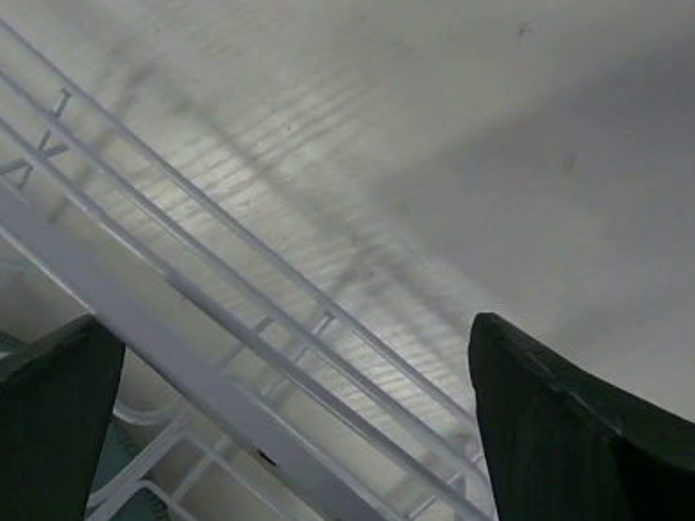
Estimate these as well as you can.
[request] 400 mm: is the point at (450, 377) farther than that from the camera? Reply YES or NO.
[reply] NO
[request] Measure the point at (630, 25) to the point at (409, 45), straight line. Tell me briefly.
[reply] Just about 62 mm.
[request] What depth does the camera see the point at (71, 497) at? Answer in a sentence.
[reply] The point at (71, 497) sits about 119 mm away.
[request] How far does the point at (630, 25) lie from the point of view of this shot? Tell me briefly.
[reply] 191 mm.
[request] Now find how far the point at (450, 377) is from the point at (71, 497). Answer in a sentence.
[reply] I get 143 mm.
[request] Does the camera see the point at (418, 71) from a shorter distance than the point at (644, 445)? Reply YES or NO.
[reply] NO
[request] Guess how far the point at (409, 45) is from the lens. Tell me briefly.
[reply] Roughly 208 mm from the viewpoint.
